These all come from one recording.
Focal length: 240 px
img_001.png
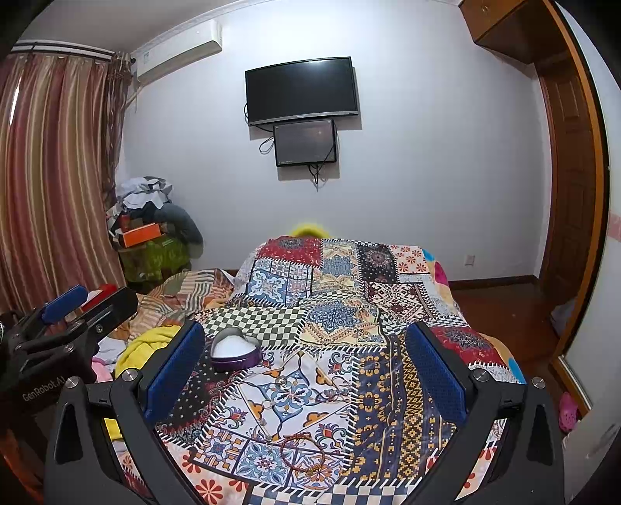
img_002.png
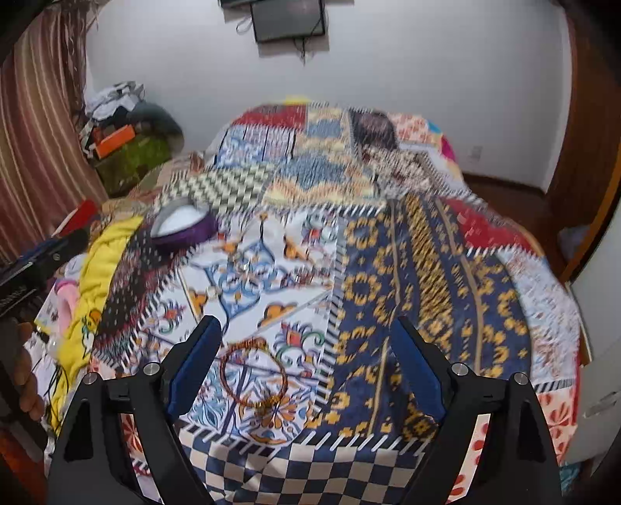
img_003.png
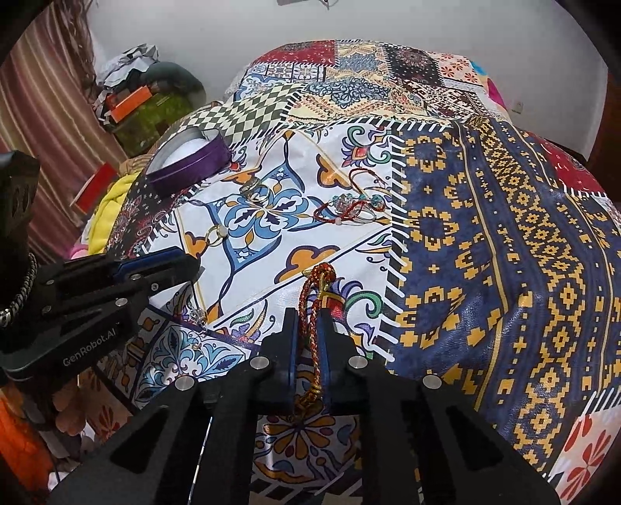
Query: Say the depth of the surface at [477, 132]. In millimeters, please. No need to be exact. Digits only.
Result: 158
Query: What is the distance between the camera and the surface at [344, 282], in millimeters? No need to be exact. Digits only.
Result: 135
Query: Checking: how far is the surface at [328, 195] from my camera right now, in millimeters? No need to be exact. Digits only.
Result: 188
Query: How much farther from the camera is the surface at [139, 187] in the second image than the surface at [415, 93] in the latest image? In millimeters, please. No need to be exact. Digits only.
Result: 549
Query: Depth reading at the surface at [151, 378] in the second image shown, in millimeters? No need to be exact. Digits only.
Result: 61
